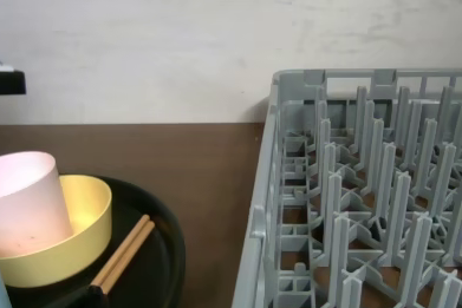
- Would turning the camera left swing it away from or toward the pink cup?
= toward
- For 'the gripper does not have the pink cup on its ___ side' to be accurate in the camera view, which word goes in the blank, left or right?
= right
